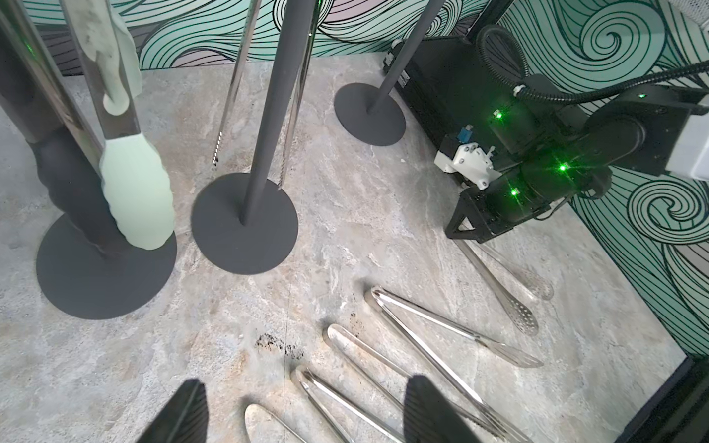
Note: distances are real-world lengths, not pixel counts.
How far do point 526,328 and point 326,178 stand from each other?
14.13 inches

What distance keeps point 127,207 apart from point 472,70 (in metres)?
0.690

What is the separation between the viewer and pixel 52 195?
5.93 inches

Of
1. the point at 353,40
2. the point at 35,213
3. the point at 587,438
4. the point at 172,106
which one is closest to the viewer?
the point at 35,213

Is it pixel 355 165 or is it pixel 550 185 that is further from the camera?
pixel 355 165

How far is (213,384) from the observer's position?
0.344 metres

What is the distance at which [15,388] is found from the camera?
273mm

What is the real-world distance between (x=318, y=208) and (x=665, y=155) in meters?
0.357

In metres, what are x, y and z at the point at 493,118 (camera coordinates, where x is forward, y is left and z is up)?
(0.422, -0.161, 0.117)

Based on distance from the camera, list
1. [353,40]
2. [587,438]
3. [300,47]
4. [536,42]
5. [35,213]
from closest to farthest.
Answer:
[300,47], [35,213], [587,438], [353,40], [536,42]

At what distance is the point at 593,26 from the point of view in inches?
26.88

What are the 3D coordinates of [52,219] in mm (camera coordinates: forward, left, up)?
(336, 346, 2)

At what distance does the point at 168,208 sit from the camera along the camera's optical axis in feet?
0.638

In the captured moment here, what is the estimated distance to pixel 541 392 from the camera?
19.95 inches

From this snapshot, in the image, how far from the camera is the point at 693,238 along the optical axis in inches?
26.28

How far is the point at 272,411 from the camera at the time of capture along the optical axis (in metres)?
0.358

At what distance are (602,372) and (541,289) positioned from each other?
126 millimetres

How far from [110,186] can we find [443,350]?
433mm

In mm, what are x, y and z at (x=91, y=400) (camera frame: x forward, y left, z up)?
(295, 252, -160)

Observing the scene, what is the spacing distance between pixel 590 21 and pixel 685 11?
0.185m

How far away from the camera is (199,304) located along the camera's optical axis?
0.368 metres

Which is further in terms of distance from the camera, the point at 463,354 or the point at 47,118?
the point at 463,354

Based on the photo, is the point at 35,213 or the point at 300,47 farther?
the point at 35,213
